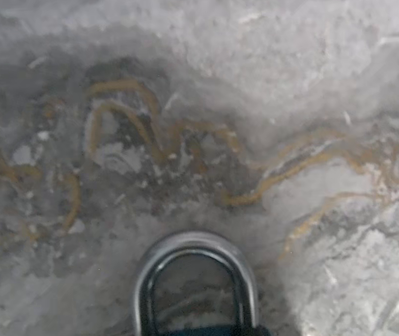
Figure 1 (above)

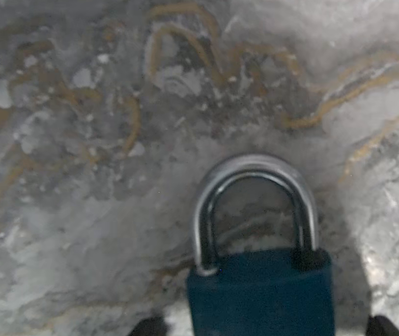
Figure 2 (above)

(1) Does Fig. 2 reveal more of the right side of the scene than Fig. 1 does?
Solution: no
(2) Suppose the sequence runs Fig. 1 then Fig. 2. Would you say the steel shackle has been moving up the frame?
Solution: yes
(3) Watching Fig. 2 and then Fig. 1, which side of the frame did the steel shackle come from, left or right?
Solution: right
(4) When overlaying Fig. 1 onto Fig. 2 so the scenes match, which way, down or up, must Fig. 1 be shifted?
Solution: up
